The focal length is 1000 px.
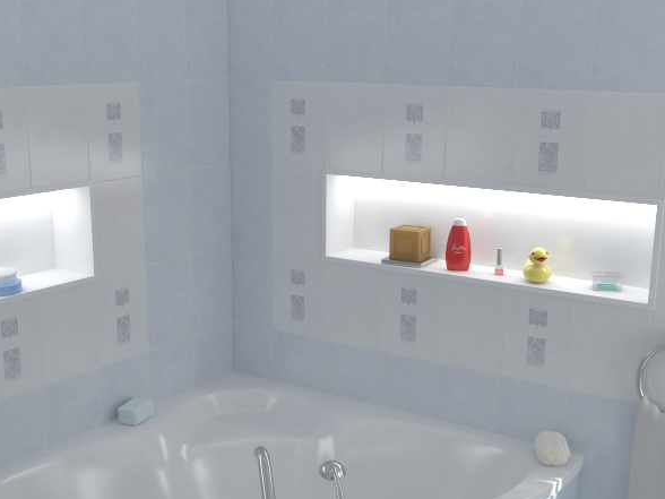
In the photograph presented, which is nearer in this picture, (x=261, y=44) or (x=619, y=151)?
(x=619, y=151)

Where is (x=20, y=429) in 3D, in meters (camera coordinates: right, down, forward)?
(-1.04, 0.60, 3.32)

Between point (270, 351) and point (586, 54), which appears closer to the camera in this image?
point (586, 54)

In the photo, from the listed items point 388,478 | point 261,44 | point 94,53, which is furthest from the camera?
point 261,44

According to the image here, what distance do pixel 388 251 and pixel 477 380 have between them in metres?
0.66

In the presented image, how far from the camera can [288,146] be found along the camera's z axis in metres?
3.90

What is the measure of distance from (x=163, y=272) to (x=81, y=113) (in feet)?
2.35

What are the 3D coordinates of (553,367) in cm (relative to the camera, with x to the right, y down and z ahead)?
(76, 40, 343)

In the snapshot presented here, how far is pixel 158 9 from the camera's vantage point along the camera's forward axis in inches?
144

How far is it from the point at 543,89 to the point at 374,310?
3.42ft

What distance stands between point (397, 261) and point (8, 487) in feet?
5.15

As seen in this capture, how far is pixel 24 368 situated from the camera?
331 centimetres

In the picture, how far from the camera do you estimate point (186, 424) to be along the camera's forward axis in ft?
12.4

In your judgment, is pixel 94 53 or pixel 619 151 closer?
pixel 619 151

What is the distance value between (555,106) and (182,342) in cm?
170

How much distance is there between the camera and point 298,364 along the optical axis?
405cm

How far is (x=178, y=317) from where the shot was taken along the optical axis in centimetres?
392

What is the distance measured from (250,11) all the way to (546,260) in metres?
1.49

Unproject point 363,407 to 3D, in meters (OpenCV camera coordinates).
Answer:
(0.12, 0.61, 3.83)

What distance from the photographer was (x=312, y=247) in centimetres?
392

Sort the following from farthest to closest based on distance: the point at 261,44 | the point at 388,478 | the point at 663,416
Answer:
the point at 261,44, the point at 388,478, the point at 663,416

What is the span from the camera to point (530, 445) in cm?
349

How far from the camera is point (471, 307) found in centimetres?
357
